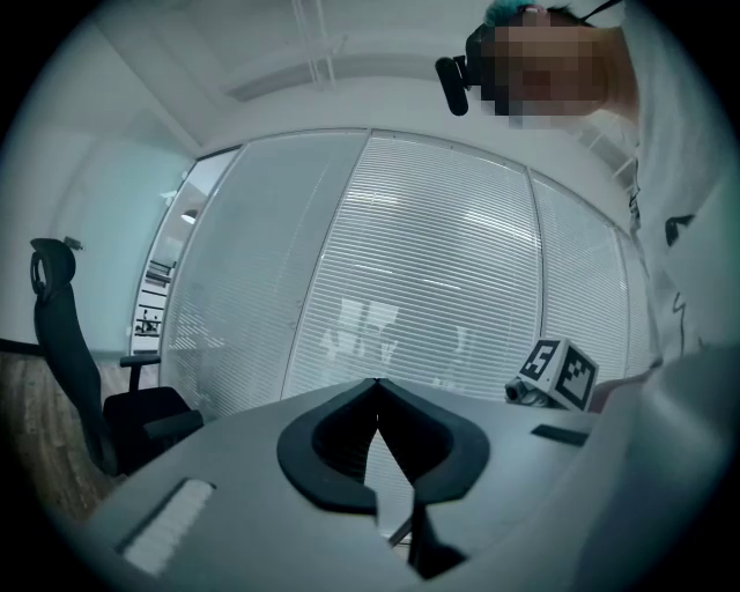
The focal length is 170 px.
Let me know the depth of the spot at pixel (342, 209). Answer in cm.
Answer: About 82.8 centimetres from the camera.
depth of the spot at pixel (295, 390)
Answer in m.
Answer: It's roughly 0.678 metres from the lens.
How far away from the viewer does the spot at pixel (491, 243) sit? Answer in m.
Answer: 0.731 metres.
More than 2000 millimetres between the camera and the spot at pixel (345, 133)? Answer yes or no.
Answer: No.
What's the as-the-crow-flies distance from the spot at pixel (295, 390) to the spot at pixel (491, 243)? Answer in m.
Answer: 1.142 metres
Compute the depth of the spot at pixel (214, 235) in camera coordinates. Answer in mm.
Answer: It's roughly 901 millimetres from the lens.
